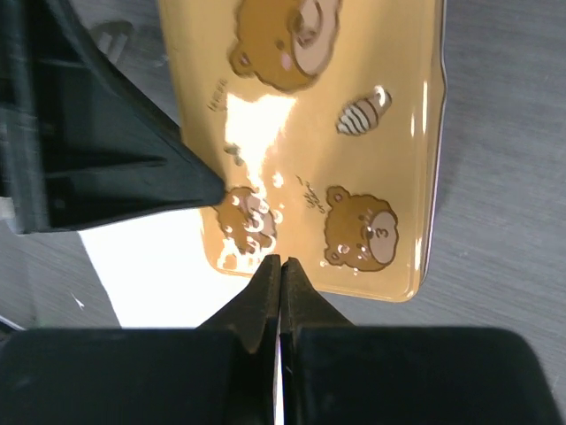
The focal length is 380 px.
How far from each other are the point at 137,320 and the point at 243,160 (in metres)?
0.215

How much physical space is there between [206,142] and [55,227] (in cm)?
7.7

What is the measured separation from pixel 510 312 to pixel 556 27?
0.501 feet

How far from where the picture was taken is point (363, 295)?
18.8 centimetres

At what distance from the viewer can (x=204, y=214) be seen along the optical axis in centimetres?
20.5

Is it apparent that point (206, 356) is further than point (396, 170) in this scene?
No

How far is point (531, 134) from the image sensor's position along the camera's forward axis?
18.1 centimetres

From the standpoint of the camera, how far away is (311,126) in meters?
0.165

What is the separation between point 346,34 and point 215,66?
0.060m

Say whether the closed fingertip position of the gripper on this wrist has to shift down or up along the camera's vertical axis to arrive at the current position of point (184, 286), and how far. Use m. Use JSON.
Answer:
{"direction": "down", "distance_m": 0.036}

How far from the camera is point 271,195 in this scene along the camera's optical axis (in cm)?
18.7

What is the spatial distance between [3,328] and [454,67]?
23.17 inches

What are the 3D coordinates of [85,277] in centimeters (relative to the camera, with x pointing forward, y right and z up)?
(38.0, -19.7, -6.5)

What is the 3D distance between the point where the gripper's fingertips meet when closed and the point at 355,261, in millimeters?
50

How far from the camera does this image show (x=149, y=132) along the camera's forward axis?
0.160m

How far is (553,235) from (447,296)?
2.65 inches

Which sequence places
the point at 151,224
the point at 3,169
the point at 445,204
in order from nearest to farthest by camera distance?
1. the point at 3,169
2. the point at 445,204
3. the point at 151,224

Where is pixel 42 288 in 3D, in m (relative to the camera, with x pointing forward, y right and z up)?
(0.423, -0.267, -0.084)

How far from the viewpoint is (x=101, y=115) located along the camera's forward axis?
147 mm

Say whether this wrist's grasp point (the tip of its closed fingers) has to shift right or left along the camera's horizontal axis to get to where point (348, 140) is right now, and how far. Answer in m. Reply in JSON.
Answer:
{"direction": "right", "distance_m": 0.029}

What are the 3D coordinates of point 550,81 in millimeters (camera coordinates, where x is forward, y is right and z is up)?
(169, 120, 59)

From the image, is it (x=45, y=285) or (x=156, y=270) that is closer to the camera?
(x=156, y=270)

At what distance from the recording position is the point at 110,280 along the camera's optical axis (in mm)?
318

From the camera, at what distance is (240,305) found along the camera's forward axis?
9.3 centimetres

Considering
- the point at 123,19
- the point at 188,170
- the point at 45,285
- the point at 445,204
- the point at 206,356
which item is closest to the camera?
the point at 206,356

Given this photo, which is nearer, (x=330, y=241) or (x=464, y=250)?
(x=330, y=241)

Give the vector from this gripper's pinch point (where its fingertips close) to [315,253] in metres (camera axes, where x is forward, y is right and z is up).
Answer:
(0.042, 0.017, -0.001)
